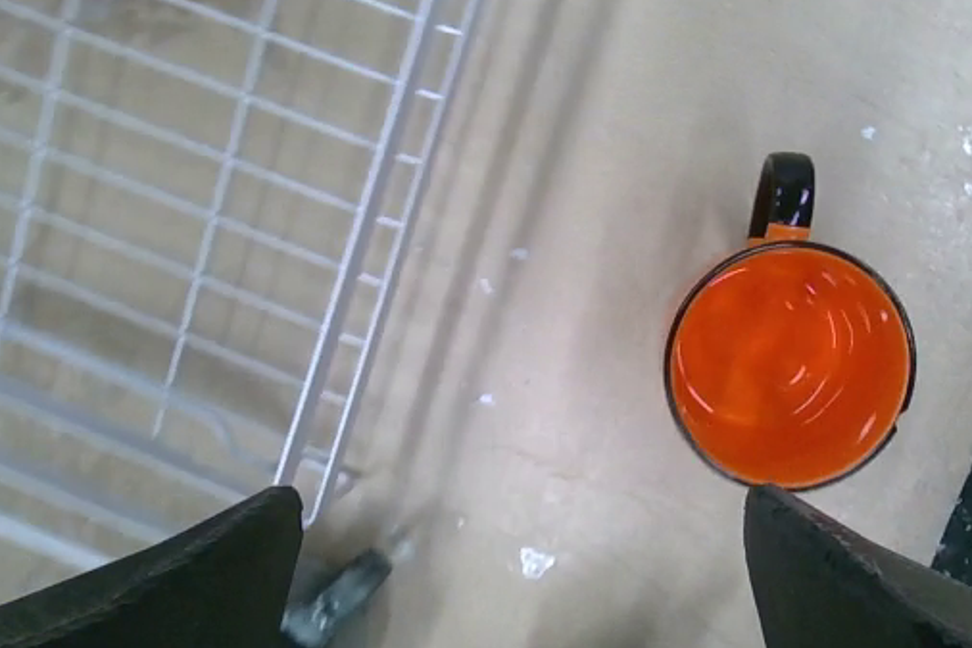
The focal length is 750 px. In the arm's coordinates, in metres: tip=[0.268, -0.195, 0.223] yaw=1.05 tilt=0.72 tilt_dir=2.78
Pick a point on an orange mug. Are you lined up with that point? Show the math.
Orange mug: pixel (790, 368)
Spot straight below the gripper: (601, 377)
Offset right in the picture ≈ 0.087 m
Offset up in the picture ≈ 0.007 m
Picture right, in the arm's axes = (cos(yaw), sin(yaw)) = (cos(1.05), sin(1.05)) = (0.498, 0.867)
Picture up, in the arm's axes = (-sin(yaw), cos(yaw)) = (-0.867, 0.498)
Move = offset right × picture right + offset up × picture up = 0.087 × (0.498, 0.867) + 0.007 × (-0.867, 0.498) = (0.037, 0.079) m
New position = tip + move = (0.268, -0.195) + (0.037, 0.079) = (0.305, -0.116) m
Distance to move = √(0.037² + 0.079²) = 0.087 m
Lined up (within 0.02 m)? 0.087 ≥ 0.02, so no
